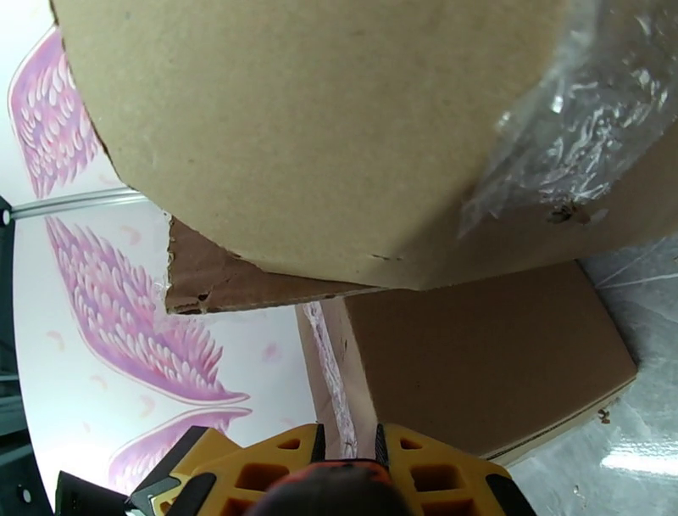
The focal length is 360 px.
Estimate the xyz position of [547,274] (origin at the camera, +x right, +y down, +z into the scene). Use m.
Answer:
(0.112, 0.009, 0.178)

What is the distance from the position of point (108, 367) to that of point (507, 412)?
87.8 centimetres

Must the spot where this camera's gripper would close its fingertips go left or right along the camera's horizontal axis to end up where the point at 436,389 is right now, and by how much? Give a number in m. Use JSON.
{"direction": "right", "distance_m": 0.034}

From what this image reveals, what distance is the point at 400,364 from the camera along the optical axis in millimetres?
145

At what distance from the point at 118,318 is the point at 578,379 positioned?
2.931 ft

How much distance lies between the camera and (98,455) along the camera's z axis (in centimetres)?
61.0

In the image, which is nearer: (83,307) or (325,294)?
(325,294)

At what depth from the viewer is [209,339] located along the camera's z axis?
0.76m

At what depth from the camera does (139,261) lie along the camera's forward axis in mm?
764

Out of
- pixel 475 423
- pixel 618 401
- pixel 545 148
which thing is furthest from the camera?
pixel 618 401

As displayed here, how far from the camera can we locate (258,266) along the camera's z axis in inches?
3.47

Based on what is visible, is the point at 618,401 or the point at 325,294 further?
the point at 618,401

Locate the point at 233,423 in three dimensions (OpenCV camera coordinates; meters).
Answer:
(-0.262, 0.375, 0.720)

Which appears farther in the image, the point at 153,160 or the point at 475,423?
the point at 475,423

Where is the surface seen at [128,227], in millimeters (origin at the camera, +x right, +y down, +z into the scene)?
(-559, -79, 774)

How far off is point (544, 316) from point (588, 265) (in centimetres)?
6.6

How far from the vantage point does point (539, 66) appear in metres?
0.03

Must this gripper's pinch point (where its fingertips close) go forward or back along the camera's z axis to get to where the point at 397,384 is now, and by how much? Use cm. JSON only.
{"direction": "forward", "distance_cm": 5.0}

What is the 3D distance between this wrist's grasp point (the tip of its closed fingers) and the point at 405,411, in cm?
4.8

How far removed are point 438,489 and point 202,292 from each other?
7.7 cm

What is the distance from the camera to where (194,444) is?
0.13 meters

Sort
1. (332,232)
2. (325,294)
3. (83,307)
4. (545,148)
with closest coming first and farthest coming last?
(545,148), (332,232), (325,294), (83,307)

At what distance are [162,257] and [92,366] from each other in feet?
1.12

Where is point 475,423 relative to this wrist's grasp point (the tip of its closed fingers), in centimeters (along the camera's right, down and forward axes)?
(5.0, 1.8, 3.8)

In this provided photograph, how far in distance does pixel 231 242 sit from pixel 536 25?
0.07 m

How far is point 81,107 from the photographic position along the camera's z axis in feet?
1.48

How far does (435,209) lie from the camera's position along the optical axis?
0.06m
